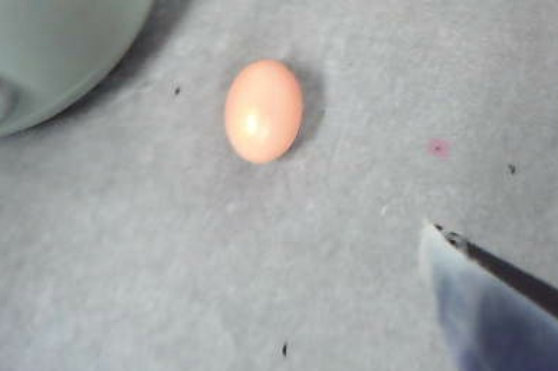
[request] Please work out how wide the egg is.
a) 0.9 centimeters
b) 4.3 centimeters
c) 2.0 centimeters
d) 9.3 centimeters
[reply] b
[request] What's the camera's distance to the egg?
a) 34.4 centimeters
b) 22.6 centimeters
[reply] a
